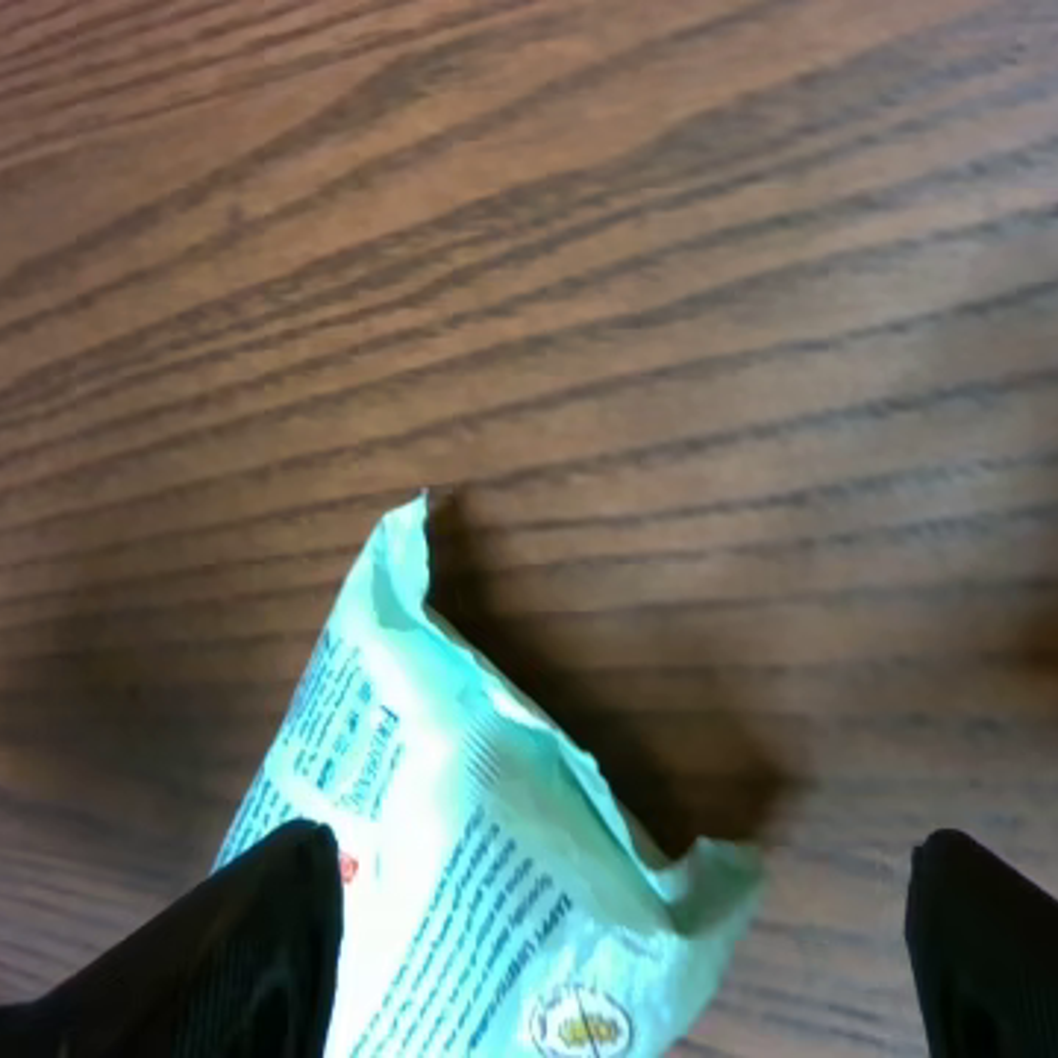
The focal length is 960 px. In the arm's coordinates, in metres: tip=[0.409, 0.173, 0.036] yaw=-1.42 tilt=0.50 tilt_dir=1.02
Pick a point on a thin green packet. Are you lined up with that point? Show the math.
Thin green packet: at (539, 941)
Going straight down, the gripper lands at: (752, 741)
Error right in the picture ≈ -0.019 m
Error up in the picture ≈ -0.018 m
Picture right, in the arm's axes = (cos(yaw), sin(yaw)) = (cos(-1.42), sin(-1.42)) = (0.150, -0.989)
Picture up, in the arm's axes = (-sin(yaw), cos(yaw)) = (0.989, 0.150)
Move = error right × picture right + error up × picture up = -0.019 × (0.150, -0.989) + (-0.018) × (0.989, 0.150) = (-0.021, 0.016) m
New position = tip + move = (0.409, 0.173) + (-0.021, 0.016) = (0.388, 0.189) m
Length of the move = √((-0.021)² + 0.016²) = 0.026 m
Lined up (within 0.02 m)? 0.026 ≥ 0.02, so no
